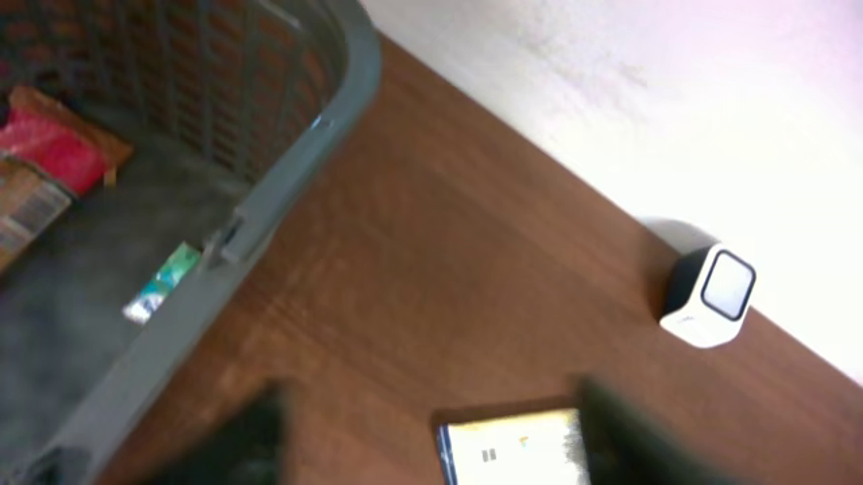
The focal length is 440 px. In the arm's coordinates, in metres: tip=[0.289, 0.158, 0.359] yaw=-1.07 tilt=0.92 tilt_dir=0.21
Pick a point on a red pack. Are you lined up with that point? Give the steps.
Red pack: at (54, 142)
Spot straight below the gripper: (294, 425)
Error right in the picture ~ -0.221 m
Error up in the picture ~ 0.206 m
Picture right, in the arm's axes = (cos(yaw), sin(yaw)) = (cos(-1.07), sin(-1.07)) = (0.480, -0.877)
Picture up, in the arm's axes = (-sin(yaw), cos(yaw)) = (0.877, 0.480)
Move = error right * picture right + error up * picture up = -0.221 * (0.480, -0.877) + 0.206 * (0.877, 0.480) = (0.075, 0.293) m
New position = tip + move = (0.289, 0.158) + (0.075, 0.293) = (0.364, 0.451) m
Length of the move = sqrt(0.075**2 + 0.293**2) = 0.302 m
Lined up (within 0.02 m)? 0.302 >= 0.02, so no
